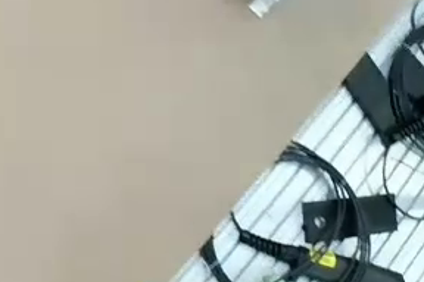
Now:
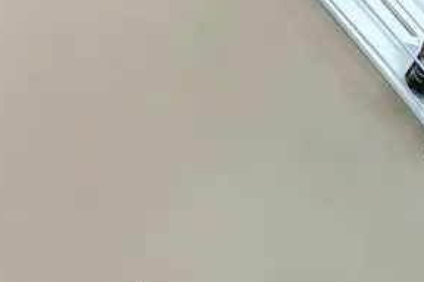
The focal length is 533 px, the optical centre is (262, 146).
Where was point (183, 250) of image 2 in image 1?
[24, 149]
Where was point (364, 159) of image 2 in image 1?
[186, 26]
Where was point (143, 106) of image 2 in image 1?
out of view
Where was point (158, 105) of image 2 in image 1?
out of view
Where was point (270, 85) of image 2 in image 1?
out of view
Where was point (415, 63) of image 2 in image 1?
out of view
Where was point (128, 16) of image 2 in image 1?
out of view
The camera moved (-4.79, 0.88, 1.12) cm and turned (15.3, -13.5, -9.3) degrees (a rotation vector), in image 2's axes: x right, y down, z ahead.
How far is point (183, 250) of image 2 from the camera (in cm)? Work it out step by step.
Same point in image 1: (24, 149)
Lens distortion: too large to triangulate
Depth: about 52.6 cm
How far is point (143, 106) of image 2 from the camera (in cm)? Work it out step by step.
Same point in image 1: out of view, so can't triangulate
Depth: about 56.8 cm
